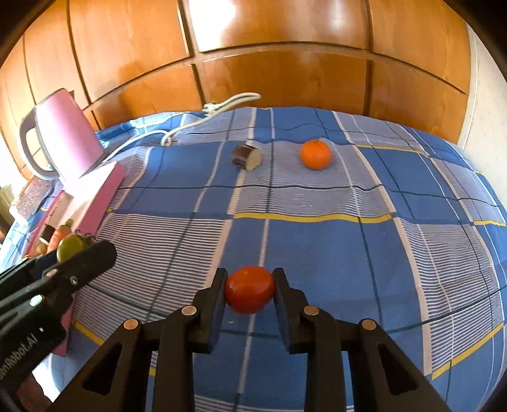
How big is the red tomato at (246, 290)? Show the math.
Physical span ≈ 2.9 cm
Edge pixels: (231, 307), (267, 269)
Span in the image = √((267 − 231)² + (307 − 269)²) = 52 px
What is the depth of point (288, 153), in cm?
25.6
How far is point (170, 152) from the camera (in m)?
0.28
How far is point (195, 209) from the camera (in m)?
0.21
